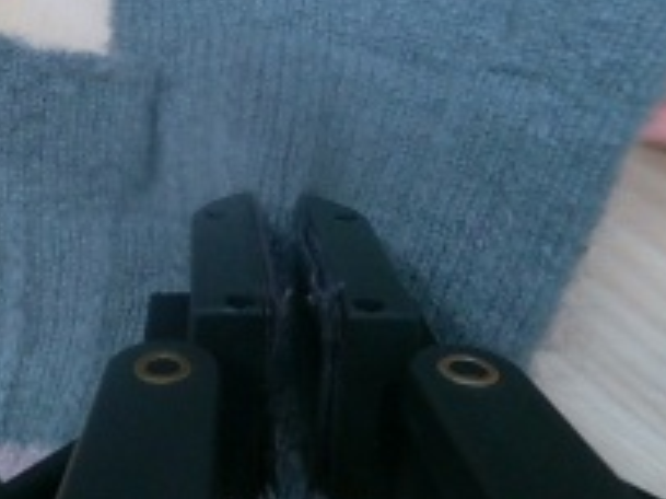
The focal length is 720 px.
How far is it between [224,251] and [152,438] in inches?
1.20

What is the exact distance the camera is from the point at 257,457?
77 mm

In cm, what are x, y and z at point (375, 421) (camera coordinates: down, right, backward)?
(1.8, 0.4, -7.9)

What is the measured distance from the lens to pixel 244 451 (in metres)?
0.076

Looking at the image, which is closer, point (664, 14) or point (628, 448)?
point (664, 14)

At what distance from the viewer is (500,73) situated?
111 mm

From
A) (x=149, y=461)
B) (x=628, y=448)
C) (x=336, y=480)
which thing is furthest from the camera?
(x=628, y=448)

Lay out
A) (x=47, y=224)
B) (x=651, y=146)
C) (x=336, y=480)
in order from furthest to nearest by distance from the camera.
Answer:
(x=651, y=146)
(x=47, y=224)
(x=336, y=480)

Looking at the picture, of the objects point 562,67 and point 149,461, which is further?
point 562,67

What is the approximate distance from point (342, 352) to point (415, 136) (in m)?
0.047

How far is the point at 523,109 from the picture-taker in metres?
0.110

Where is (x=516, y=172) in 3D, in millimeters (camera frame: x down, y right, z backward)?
(-11, 26, -111)

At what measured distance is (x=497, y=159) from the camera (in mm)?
111

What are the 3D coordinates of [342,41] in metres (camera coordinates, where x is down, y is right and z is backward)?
(-0.033, 0.001, -0.114)

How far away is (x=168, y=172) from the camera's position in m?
0.110

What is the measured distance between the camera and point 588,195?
111 mm

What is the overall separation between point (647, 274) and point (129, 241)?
11.6cm

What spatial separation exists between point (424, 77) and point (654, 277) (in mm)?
84

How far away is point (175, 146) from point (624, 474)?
110 mm

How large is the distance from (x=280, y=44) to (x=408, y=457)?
68 mm

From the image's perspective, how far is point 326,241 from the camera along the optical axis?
9.0 centimetres

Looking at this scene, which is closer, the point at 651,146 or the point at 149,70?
the point at 149,70

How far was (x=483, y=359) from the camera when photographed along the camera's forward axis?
7.6cm
